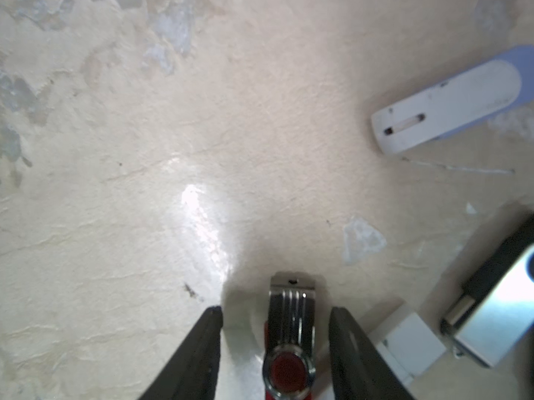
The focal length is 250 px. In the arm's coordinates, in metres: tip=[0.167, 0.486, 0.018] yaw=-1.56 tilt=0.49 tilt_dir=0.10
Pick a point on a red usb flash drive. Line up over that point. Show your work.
Red usb flash drive: pixel (292, 342)
Spot straight below the gripper: (277, 324)
Offset right in the picture ≈ 0.005 m
Offset up in the picture ≈ -0.004 m
Picture right, in the arm's axes = (cos(yaw), sin(yaw)) = (cos(-1.56), sin(-1.56)) = (0.011, -1.000)
Picture up, in the arm's axes = (-sin(yaw), cos(yaw)) = (1.000, 0.011)
Move = offset right × picture right + offset up × picture up = 0.005 × (0.011, -1.000) + (-0.004) × (1.000, 0.011) = (-0.004, -0.005) m
Target = tip + move = (0.167, 0.486) + (-0.004, -0.005) = (0.163, 0.481) m
Length of the move = √((-0.004)² + (-0.005)²) = 0.006 m
Lined up before the move (within 0.02 m)? 0.006 < 0.02, so yes
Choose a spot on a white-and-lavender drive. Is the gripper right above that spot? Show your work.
White-and-lavender drive: pixel (464, 99)
Spot straight below the gripper: (277, 324)
Offset right in the picture ≈ 0.065 m
Offset up in the picture ≈ 0.077 m
Picture right, in the arm's axes = (cos(yaw), sin(yaw)) = (cos(-1.56), sin(-1.56)) = (0.011, -1.000)
Picture up, in the arm's axes = (-sin(yaw), cos(yaw)) = (1.000, 0.011)
Move = offset right × picture right + offset up × picture up = 0.065 × (0.011, -1.000) + 0.077 × (1.000, 0.011) = (0.078, -0.064) m
Target = tip + move = (0.167, 0.486) + (0.078, -0.064) = (0.245, 0.422) m
Length of the move = √(0.078² + (-0.064)²) = 0.101 m
Lined up (within 0.02 m)? 0.101 ≥ 0.02, so no
